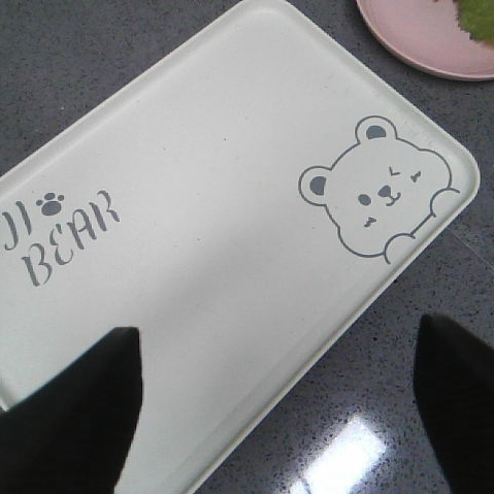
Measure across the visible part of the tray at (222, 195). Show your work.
Real size ≈ 34.8 cm
Endpoints: (49, 378), (354, 58)
Size in the image = √((354 − 49)² + (378 − 58)²) = 442 px
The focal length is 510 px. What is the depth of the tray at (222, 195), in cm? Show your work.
Depth = focal length × real size ÷ size in the image = 510 × 34.8 ÷ 442 = 40.2 cm
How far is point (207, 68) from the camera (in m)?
0.448
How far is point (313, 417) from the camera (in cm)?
35.8
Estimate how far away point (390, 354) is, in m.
0.375
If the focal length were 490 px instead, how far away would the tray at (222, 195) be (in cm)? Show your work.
Depth = focal length × real size ÷ size in the image = 490 × 34.8 ÷ 442 = 38.6 cm
